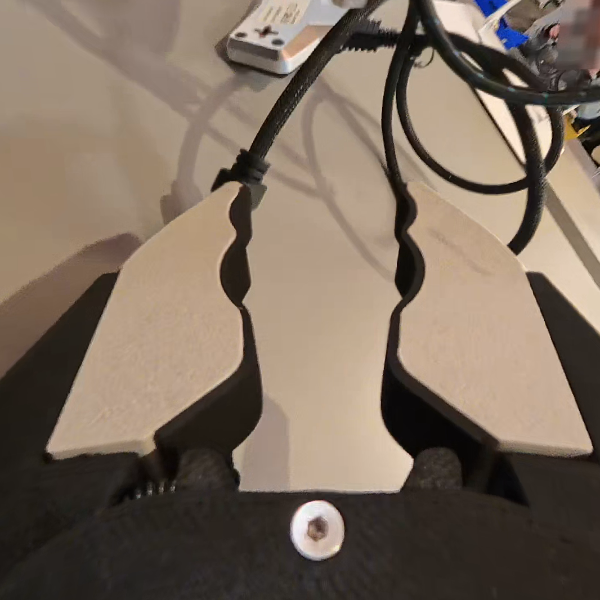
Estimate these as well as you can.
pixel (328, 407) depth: 218 millimetres
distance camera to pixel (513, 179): 421 millimetres
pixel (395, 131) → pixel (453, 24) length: 255 millimetres
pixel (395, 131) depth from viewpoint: 324 millimetres
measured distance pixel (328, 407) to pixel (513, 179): 329 millimetres
